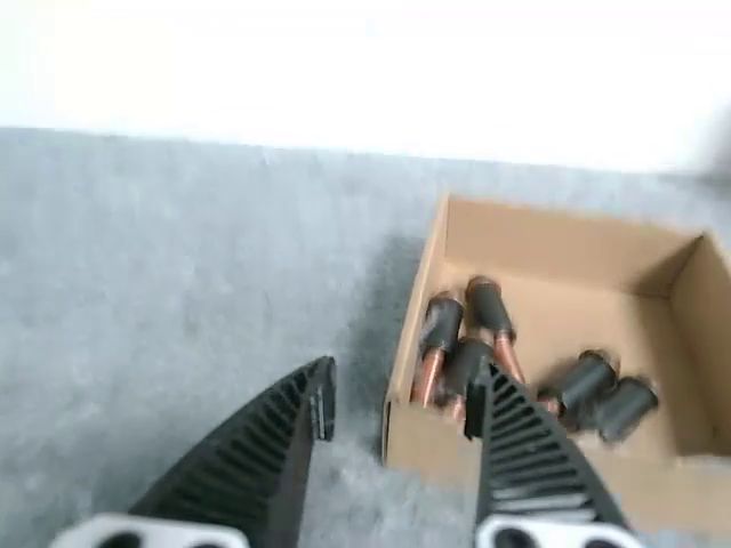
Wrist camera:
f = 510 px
Input: State how much farther from the camera the surface at (700, 297) is than the surface at (665, 506). [millimetres] Answer in a sentence.
Output: The depth of the surface at (700, 297) minus the depth of the surface at (665, 506) comes out to 74 mm.
Input: State how much farther from the camera the surface at (242, 252) is than the surface at (185, 416). [millimetres] Answer in a sentence.
Output: The depth of the surface at (242, 252) minus the depth of the surface at (185, 416) comes out to 89 mm.
Input: State how much farther from the camera the surface at (589, 91) is than the surface at (14, 506). [millimetres] Answer in a sentence.
Output: The depth of the surface at (589, 91) minus the depth of the surface at (14, 506) comes out to 216 mm.
Input: For this image, determine the depth of the surface at (24, 460). [millimetres] Answer in a sentence.
Output: The surface at (24, 460) lies at roughly 205 mm from the camera.
Input: Estimate how far the surface at (700, 297) lies from the surface at (665, 506) in the physical scene. [millimetres] Answer in a sentence.
Output: The estimated distance from the surface at (700, 297) to the surface at (665, 506) is 121 mm.
Input: How far apart, point to point, are the surface at (185, 416) and the surface at (589, 91)? [millimetres] Answer in a sentence.
Output: A straight line from the surface at (185, 416) to the surface at (589, 91) would be 371 mm long.
